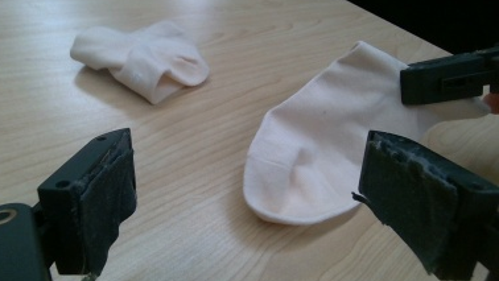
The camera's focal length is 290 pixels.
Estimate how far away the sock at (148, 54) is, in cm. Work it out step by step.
Actual size ~ 8.9 cm
Opposite edges: (99, 26), (199, 83)
Apparent size = sqrt((199 - 99)**2 + (83 - 26)**2) = 115 px
Distance = focal length * actual size / apparent size = 290 * 8.9 / 115 = 22.4 cm
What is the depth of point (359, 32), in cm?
41.3
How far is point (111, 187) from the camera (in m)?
0.080
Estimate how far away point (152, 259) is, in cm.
13.3
